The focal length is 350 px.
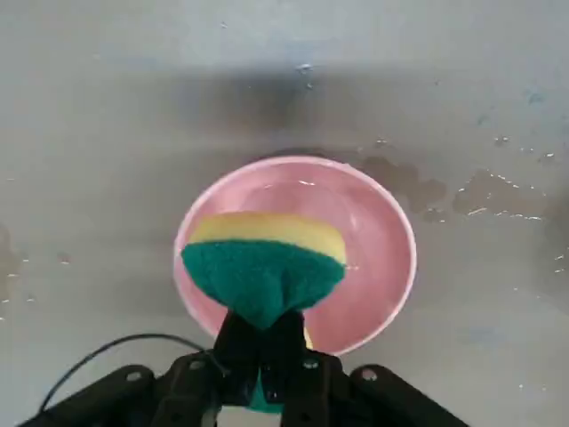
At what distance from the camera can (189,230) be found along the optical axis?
0.192m

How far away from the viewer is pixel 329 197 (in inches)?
8.73

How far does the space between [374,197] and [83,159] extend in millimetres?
185

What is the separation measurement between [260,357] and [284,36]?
167 mm

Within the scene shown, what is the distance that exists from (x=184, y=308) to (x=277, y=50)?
0.197 metres

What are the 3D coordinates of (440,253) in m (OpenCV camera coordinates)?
(0.113, 0.026, 0.252)

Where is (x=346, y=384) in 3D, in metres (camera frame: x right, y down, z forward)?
(0.017, 0.049, 0.100)

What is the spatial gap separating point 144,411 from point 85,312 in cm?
21.2

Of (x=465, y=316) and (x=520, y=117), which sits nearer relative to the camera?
(x=520, y=117)

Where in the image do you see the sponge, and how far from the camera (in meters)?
(263, 257), 0.136 meters

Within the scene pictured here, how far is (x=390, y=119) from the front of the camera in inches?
8.34

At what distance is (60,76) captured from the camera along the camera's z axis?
0.650 feet

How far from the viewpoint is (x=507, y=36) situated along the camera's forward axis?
193 mm

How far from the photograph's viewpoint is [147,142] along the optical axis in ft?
0.705

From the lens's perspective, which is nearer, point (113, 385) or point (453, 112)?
point (113, 385)

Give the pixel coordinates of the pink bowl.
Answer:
(372,240)

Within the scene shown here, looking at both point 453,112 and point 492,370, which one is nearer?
point 453,112

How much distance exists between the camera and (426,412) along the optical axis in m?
0.084

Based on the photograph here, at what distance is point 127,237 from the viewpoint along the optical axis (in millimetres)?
242
